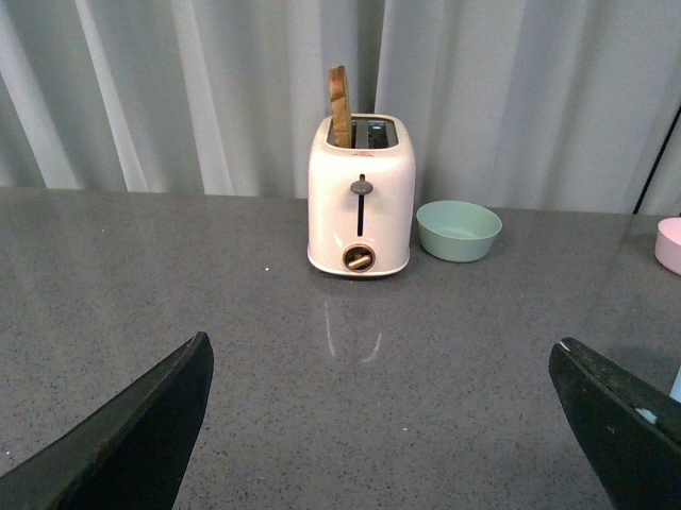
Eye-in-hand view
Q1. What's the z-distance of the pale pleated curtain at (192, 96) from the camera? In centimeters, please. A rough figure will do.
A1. Its depth is about 68 cm.

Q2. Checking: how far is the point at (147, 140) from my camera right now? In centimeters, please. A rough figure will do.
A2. 73 cm.

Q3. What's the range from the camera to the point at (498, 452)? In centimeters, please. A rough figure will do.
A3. Depth: 34 cm.

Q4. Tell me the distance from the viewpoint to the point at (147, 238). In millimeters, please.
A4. I'd say 643 mm.

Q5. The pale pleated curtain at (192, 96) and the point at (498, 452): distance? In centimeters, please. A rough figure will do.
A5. Roughly 65 cm.

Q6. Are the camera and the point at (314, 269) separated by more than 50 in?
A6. No.

